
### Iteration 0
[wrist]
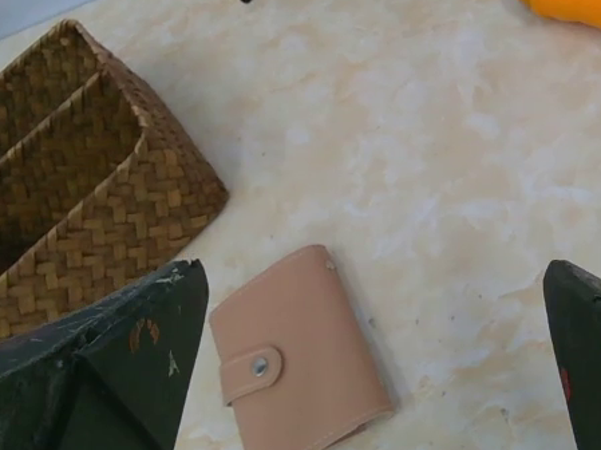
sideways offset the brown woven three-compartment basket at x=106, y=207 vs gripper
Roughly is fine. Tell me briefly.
Close to 158 mm to the left.
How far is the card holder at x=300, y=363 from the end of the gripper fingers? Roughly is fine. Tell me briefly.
I estimate 165 mm.
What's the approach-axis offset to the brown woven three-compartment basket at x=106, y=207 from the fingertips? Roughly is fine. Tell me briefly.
129 mm or so.

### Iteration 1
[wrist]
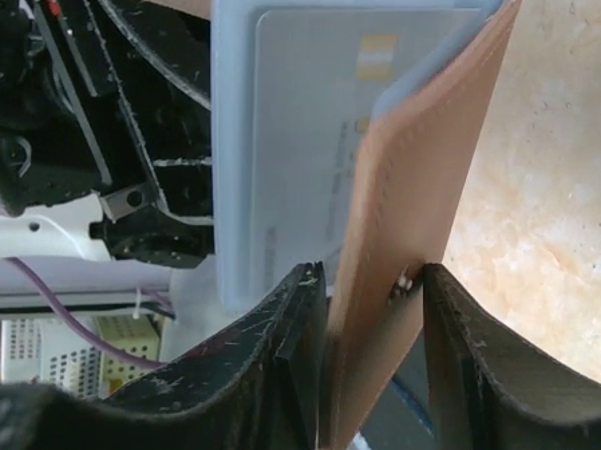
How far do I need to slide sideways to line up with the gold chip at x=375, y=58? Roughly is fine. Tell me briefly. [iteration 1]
Maybe 2 mm to the right.
